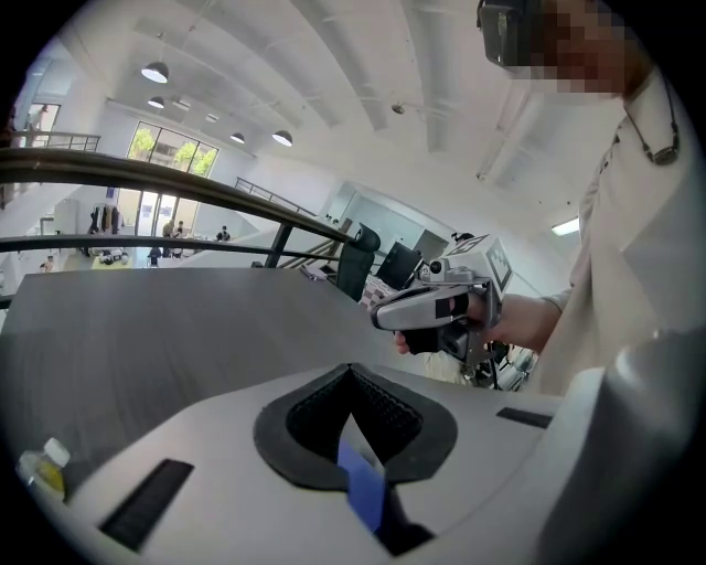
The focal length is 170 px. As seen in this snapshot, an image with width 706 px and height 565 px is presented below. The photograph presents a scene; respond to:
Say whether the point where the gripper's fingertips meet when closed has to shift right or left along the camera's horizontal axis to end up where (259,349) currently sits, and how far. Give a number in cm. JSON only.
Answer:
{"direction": "left", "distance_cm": 21.8}

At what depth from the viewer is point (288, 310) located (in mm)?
543

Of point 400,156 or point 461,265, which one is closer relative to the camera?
point 461,265

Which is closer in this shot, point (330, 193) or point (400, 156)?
point (400, 156)

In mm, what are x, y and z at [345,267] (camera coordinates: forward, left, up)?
(1222, 30, 86)

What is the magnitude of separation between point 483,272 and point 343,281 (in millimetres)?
1091

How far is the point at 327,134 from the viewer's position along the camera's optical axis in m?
4.432

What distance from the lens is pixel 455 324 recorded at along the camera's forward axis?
191mm

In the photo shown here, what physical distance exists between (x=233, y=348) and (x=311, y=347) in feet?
0.681

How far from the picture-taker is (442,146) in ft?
10.169

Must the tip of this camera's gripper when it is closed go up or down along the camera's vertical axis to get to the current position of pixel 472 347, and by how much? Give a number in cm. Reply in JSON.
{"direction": "down", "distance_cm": 3.4}

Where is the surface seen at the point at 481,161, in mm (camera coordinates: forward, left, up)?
(2672, -2954, 2645)

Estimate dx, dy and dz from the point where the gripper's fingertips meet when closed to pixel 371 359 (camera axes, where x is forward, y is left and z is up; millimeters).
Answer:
(418, -64, -218)

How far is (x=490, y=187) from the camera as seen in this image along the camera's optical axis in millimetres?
2977

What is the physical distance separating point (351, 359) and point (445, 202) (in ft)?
14.126

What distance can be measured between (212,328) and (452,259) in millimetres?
488

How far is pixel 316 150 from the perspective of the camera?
4.670 m

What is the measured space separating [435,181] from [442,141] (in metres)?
1.006

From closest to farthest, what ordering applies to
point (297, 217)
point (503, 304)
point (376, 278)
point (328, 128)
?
point (503, 304), point (297, 217), point (376, 278), point (328, 128)

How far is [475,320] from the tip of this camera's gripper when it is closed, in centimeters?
16.9

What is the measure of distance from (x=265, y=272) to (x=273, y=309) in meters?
0.257

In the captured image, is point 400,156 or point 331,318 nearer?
point 331,318

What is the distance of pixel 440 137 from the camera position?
9.420 ft

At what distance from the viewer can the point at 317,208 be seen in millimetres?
4906

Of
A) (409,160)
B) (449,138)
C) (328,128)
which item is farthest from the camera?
(328,128)

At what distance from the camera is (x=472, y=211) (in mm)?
3218

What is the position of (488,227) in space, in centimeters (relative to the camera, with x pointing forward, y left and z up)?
(309.7, -319.1, 118.8)
